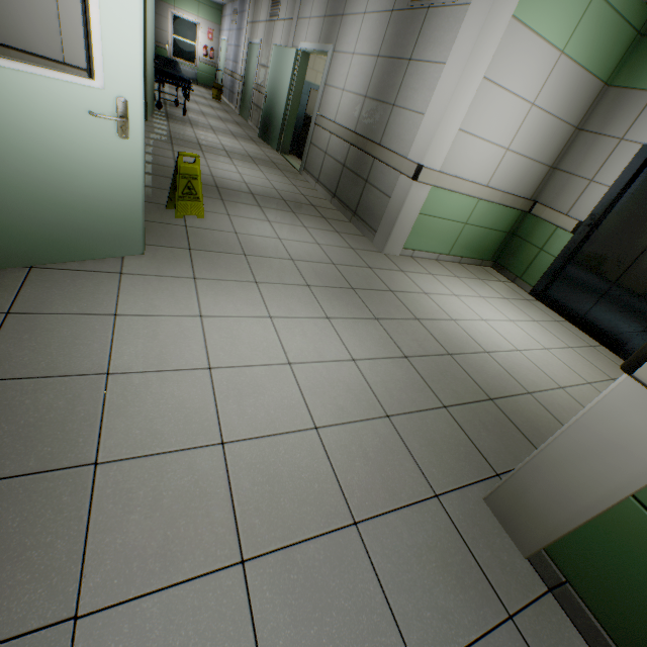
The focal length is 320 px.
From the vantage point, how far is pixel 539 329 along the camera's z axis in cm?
394

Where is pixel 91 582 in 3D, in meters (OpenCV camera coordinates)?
(-0.75, 0.83, 1.04)

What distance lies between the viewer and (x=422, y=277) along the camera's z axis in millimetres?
4137

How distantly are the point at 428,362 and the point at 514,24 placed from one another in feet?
11.5

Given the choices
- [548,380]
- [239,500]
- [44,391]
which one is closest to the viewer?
[239,500]

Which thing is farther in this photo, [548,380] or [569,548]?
[548,380]

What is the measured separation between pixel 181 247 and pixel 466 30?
11.6 ft

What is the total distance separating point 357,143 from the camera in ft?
16.2

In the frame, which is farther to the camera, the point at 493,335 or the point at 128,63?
the point at 493,335

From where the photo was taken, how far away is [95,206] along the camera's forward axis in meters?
2.15

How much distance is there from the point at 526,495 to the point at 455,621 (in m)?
0.63

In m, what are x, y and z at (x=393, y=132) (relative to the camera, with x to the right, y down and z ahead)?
(0.92, -2.50, 4.25)

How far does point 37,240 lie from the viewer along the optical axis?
2031 millimetres

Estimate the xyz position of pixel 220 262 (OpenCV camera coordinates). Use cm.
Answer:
(-92, -55, 291)

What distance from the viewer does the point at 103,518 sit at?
118 cm

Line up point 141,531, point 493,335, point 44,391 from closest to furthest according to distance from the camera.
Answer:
point 141,531 → point 44,391 → point 493,335

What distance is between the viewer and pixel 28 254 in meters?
2.04

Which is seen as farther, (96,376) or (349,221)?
(349,221)

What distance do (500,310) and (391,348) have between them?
7.21ft

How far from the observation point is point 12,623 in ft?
3.04

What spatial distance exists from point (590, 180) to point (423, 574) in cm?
517

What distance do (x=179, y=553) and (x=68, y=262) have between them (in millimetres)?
2108

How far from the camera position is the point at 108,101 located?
74.5 inches
